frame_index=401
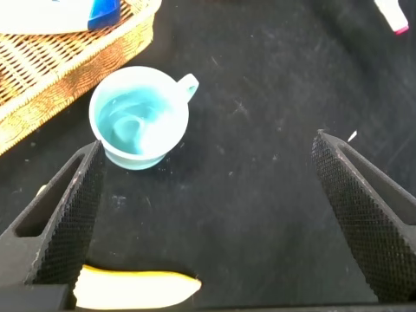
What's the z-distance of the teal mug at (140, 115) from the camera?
Roughly 302 mm
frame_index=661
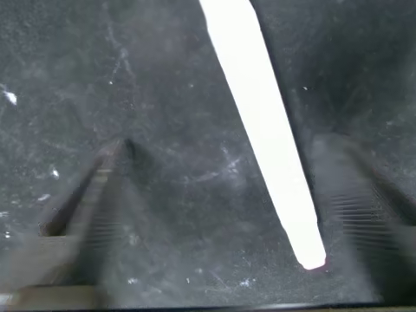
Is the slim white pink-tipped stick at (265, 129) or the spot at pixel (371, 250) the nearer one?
The spot at pixel (371, 250)
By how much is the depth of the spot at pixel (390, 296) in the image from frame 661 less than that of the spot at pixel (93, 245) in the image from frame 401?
197 mm
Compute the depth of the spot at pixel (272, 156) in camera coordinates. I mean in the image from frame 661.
Roughly 122 mm
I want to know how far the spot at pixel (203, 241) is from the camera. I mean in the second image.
Roughly 143 mm
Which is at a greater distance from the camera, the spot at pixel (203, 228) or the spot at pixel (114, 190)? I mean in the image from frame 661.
The spot at pixel (203, 228)
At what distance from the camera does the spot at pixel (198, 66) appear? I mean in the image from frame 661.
Roughly 106 mm
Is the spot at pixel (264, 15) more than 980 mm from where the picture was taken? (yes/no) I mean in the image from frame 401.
No
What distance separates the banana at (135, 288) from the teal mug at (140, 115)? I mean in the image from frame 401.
Roughly 174 mm
